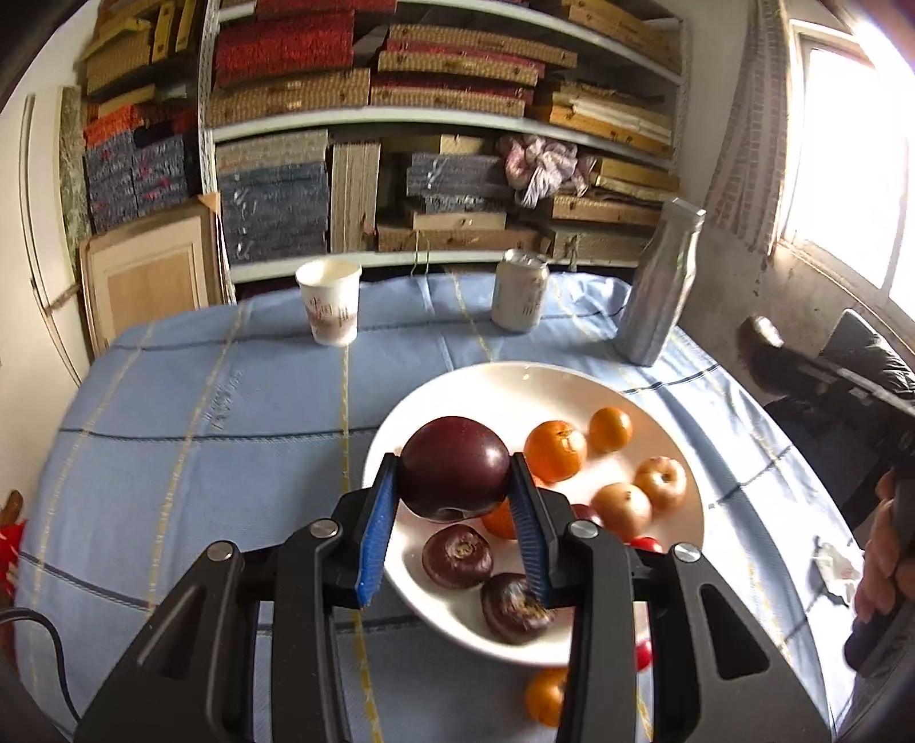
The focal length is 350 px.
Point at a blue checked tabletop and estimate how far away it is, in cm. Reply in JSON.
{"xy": [201, 400], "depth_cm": 29.8}
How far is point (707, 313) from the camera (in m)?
1.290
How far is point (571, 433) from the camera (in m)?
0.246
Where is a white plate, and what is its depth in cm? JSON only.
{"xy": [458, 389], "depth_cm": 30.0}
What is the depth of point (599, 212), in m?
1.161
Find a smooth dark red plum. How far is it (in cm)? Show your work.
Location: (453, 466)
Opposite edges: (399, 474), (510, 462)
Size in the image = sqrt((510 - 399)^2 + (474 - 462)^2) = 112 px
Actual size ≈ 3.7 cm
Distance from the camera = focal length * actual size / size in the image = 350 * 3.7 / 112 = 11.6 cm
